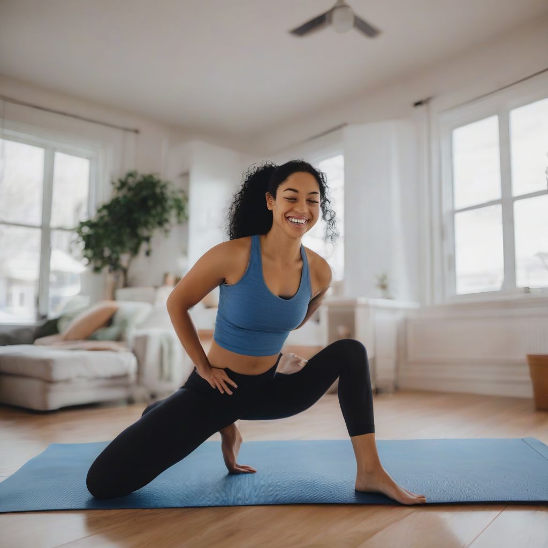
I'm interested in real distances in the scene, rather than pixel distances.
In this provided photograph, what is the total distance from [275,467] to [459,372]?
273cm

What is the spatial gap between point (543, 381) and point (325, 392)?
2.15 m

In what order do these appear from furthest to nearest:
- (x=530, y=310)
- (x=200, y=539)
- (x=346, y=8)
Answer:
(x=530, y=310), (x=346, y=8), (x=200, y=539)

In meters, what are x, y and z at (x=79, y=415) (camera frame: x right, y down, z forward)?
(-1.13, 0.82, 2.89)

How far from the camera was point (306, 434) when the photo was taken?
7.45ft

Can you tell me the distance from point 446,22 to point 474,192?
1340 mm

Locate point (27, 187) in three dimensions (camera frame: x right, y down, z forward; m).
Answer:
(-2.36, -0.83, 4.77)

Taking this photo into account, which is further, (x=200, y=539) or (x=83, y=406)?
(x=83, y=406)

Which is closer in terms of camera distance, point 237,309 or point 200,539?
point 200,539

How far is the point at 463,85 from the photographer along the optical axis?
4.21 meters

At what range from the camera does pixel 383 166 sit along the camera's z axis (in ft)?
14.5

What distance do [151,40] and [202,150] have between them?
1.52 metres

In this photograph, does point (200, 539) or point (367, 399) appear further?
point (367, 399)

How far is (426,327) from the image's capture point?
4.17m

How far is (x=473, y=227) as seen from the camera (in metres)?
4.12

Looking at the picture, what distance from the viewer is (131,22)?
12.6ft

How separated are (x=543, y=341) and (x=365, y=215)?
179 cm

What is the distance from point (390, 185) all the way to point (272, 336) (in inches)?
129

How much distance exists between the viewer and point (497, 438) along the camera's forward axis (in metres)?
2.13

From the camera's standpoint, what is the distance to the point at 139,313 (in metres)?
3.62

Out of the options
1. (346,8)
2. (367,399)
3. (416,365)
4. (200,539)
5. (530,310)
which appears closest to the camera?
(200,539)

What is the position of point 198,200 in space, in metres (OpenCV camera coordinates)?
(-0.82, -0.80, 5.42)

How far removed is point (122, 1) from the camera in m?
3.60
